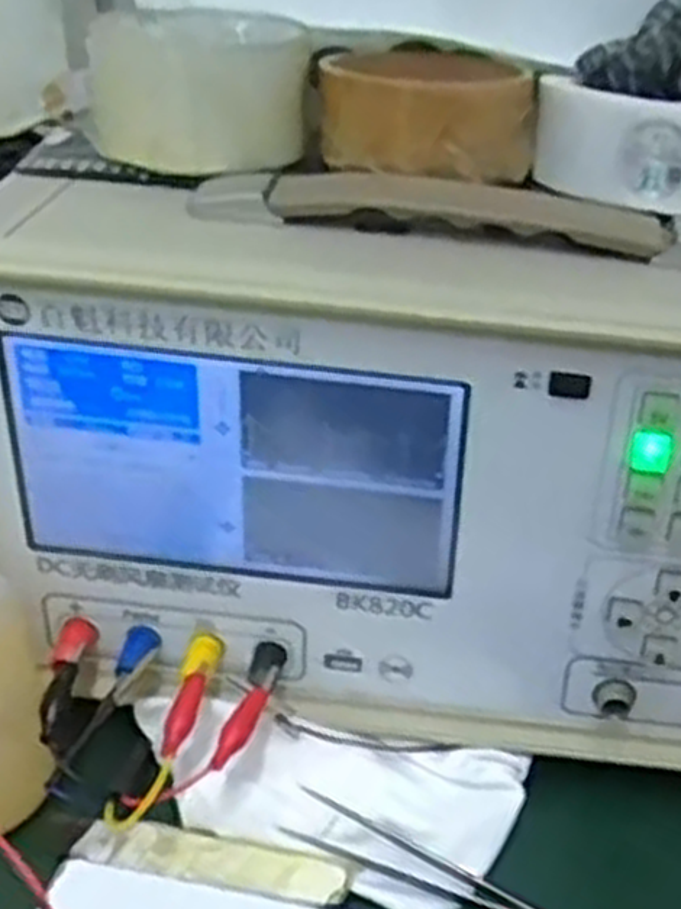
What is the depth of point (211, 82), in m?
0.416
